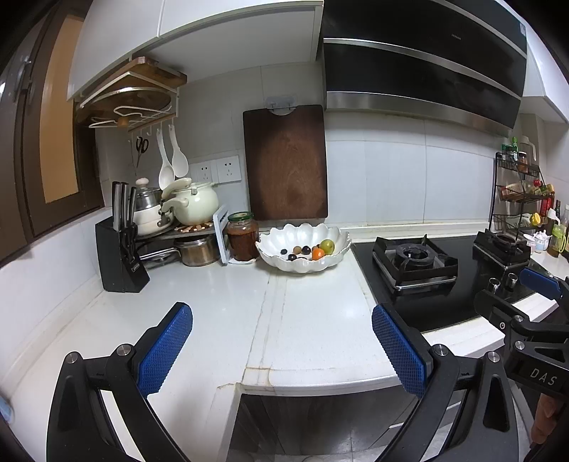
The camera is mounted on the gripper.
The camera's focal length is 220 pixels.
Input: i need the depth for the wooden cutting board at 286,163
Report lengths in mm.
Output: 694
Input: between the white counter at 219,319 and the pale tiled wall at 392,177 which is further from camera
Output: pale tiled wall
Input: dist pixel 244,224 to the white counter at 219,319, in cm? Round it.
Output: 31
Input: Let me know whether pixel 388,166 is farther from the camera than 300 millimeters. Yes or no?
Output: yes
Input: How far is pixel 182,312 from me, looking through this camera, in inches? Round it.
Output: 4
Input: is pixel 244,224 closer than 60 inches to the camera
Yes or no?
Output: yes
